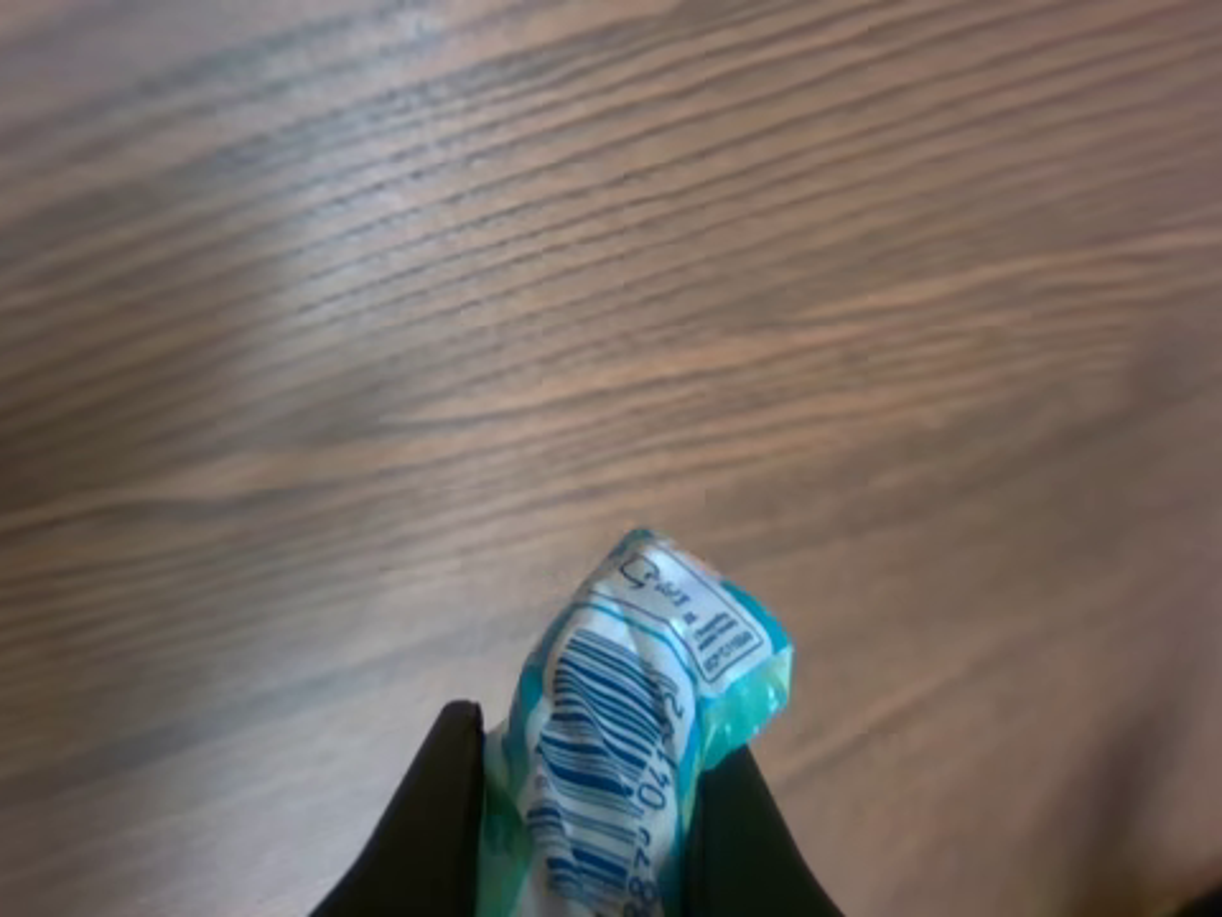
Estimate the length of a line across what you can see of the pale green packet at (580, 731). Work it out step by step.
Actual size ≈ 1.7 cm
Opposite edges: (515, 699), (697, 790)
Size in the image = sqrt((697 - 515)^2 + (790 - 699)^2) = 203 px
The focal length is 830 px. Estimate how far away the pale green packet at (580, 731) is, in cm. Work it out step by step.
Distance from the camera = focal length * actual size / size in the image = 830 * 1.7 / 203 = 7.0 cm
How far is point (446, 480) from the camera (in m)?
0.252
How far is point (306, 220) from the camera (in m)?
0.222
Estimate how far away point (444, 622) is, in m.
0.262
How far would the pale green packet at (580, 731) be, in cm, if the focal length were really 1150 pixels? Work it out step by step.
Distance from the camera = focal length * actual size / size in the image = 1150 * 1.7 / 203 = 9.6 cm
